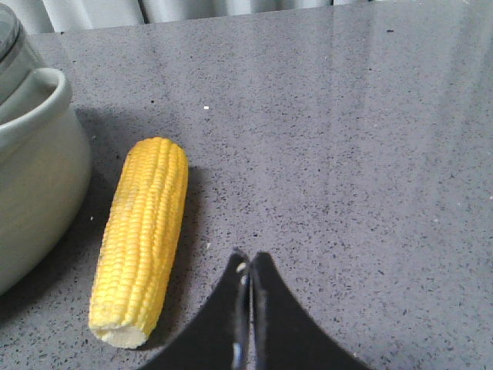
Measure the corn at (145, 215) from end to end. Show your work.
Physical size ~ 15.1 cm
Endpoints: (116, 346), (162, 139)
Size in pixels = sqrt((162 - 116)**2 + (346 - 139)**2) = 212 px
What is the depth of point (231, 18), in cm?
58.7
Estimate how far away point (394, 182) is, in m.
0.306
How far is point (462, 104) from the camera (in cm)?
37.1
